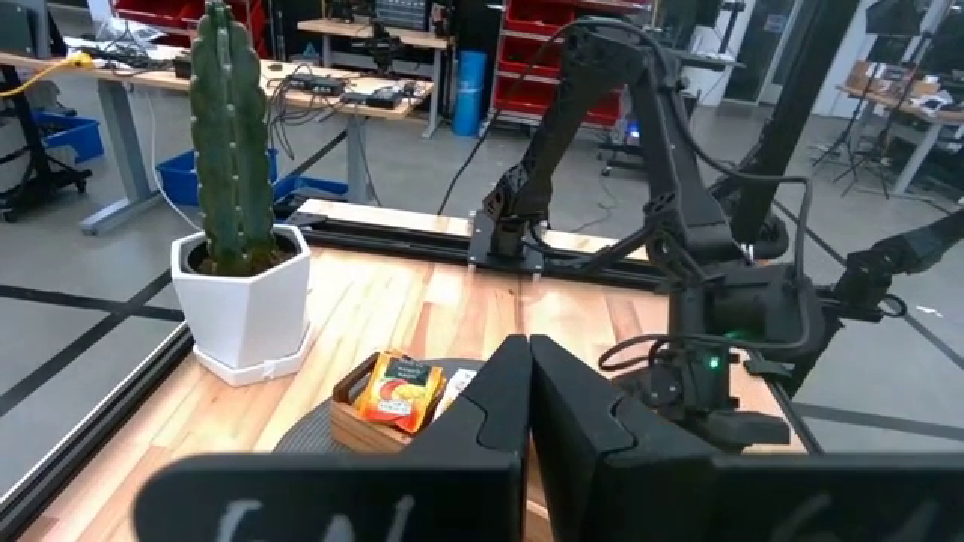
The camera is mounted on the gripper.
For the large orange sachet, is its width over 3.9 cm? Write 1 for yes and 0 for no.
1
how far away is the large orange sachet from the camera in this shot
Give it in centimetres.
48.0
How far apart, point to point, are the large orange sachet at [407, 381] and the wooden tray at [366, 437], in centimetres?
6.3
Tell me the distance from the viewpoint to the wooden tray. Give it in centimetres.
45.6
